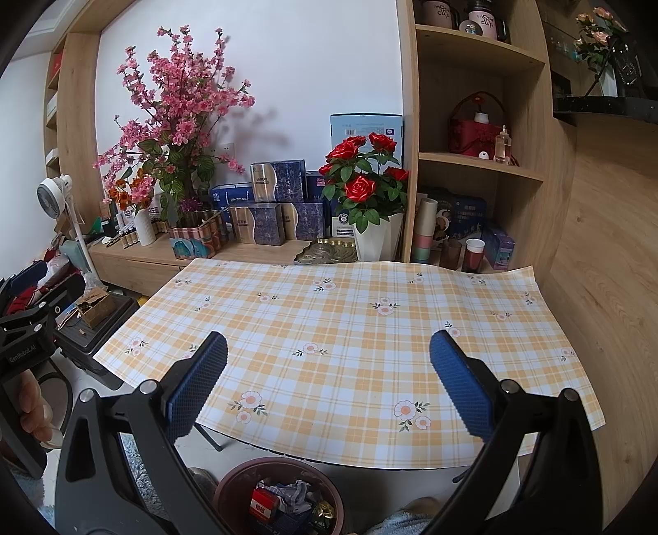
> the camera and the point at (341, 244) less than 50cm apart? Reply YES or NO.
NO
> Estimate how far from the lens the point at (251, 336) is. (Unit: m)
roughly 0.532m
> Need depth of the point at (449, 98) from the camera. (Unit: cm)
roughly 73.9cm
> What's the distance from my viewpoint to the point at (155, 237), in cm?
roughly 117.1cm
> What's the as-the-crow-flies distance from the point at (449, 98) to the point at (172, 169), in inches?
roughly 46.6in
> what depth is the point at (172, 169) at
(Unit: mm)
roughly 908mm
